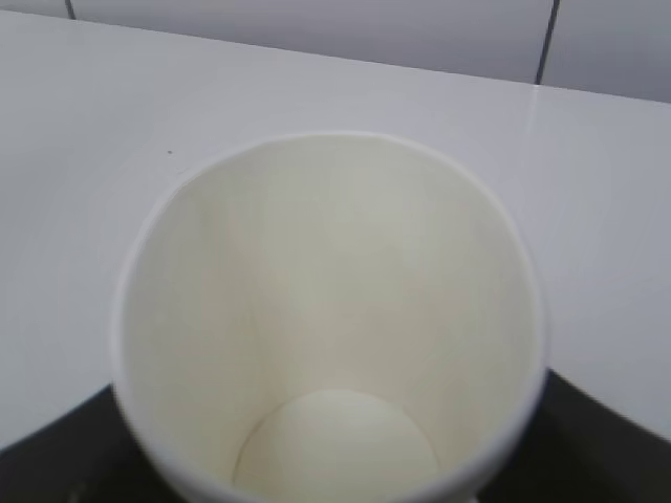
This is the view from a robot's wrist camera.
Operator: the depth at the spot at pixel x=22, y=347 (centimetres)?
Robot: 18 cm
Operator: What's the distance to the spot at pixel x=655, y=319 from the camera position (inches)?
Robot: 7 in
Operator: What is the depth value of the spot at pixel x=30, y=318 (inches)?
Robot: 7 in
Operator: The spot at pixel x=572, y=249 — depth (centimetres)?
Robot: 21 cm
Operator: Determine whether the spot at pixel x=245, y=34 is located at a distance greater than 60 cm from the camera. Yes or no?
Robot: no
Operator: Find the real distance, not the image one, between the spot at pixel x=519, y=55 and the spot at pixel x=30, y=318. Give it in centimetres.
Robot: 34 cm
